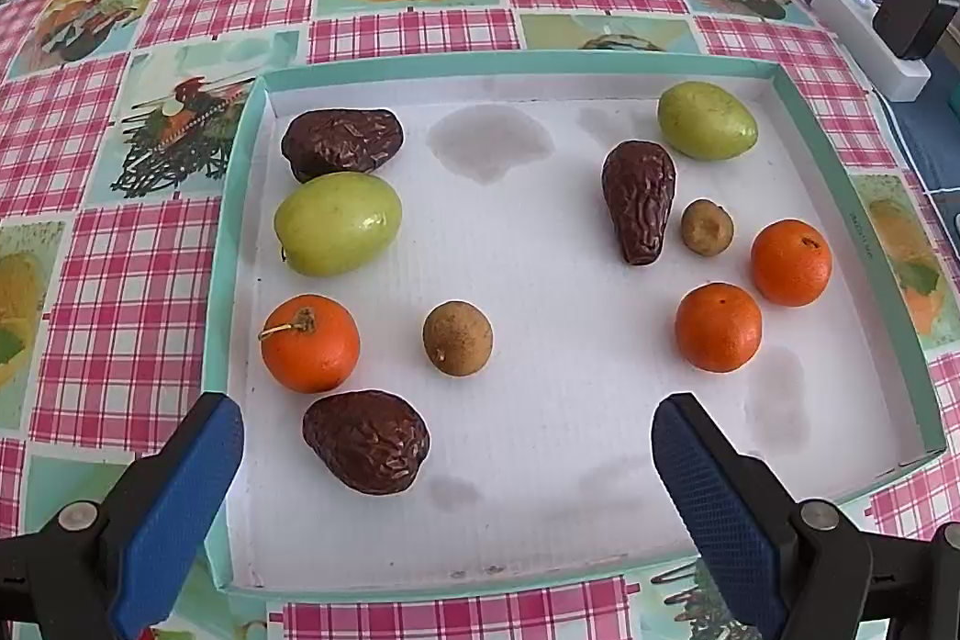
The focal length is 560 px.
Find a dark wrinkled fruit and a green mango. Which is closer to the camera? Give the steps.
Dark wrinkled fruit: pixel (372, 438), depth ≈ 16.2 cm
Green mango: pixel (336, 222), depth ≈ 19.7 cm
Depths: 16.2 < 19.7
Closer to the camera: dark wrinkled fruit
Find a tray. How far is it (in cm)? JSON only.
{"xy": [535, 488], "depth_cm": 18.0}
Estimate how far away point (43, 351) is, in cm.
20.3
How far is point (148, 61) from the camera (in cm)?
29.6
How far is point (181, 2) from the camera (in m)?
0.32
